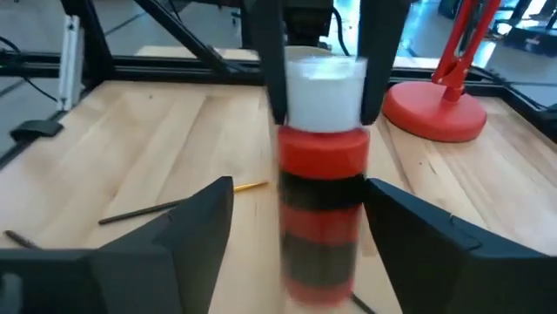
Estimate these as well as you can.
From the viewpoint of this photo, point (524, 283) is 1.8 in away.
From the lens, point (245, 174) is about 13.1 in away.
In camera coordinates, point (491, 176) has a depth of 13.6 in.
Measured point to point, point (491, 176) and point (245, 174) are 11.9 in apart.
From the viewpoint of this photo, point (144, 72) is 19.8 in away.
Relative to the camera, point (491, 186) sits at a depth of 13.1 in.
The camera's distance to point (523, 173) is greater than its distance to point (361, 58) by 10.1 in.
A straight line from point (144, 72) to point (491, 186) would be 21.8 in long.
